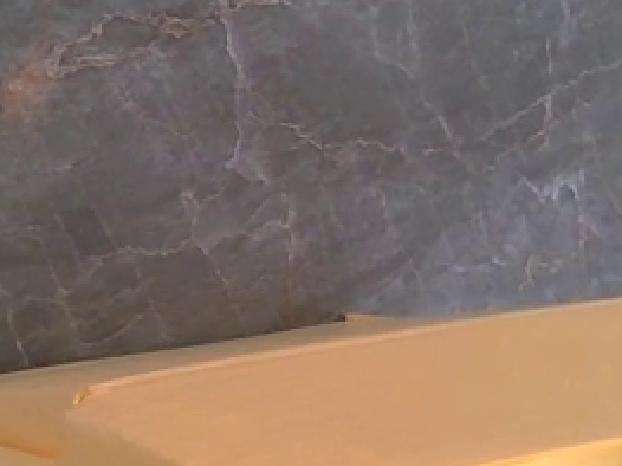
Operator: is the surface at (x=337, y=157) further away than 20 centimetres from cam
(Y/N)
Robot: Y
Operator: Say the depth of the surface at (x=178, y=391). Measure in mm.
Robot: 109 millimetres
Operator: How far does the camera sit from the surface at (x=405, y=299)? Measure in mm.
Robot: 298 millimetres
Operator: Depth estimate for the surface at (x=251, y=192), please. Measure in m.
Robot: 0.259 metres
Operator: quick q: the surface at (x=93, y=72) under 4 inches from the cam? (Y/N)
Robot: N
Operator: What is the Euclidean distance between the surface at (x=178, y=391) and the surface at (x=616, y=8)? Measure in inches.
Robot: 12.2 inches
